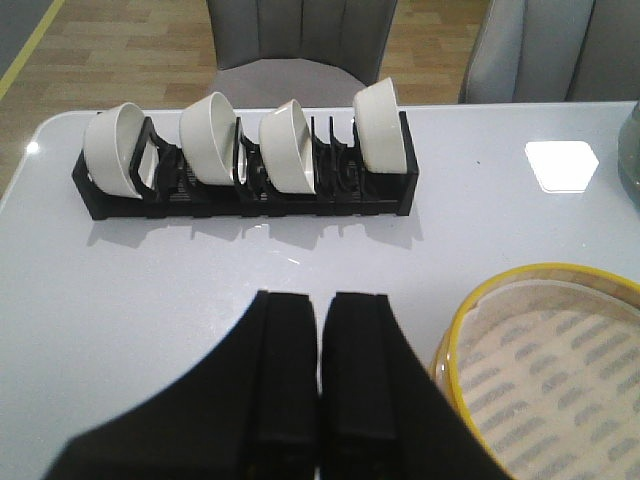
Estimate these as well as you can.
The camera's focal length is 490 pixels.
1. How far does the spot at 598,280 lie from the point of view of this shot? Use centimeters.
43.0
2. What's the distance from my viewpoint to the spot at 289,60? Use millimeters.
1381
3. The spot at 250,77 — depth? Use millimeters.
1323
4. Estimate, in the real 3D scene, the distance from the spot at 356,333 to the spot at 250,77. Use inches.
51.4
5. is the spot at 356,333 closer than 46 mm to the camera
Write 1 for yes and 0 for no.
0
